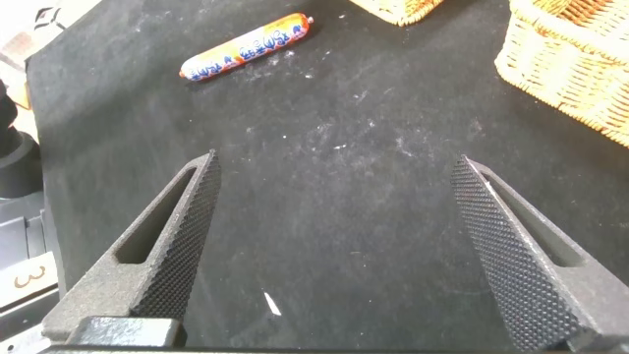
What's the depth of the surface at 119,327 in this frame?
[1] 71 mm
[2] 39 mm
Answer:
[1]
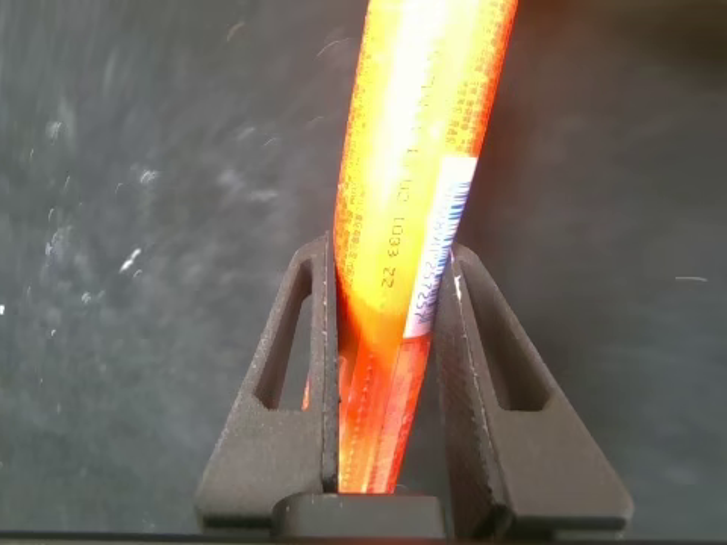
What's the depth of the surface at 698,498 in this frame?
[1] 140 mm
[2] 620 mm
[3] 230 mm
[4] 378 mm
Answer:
[3]
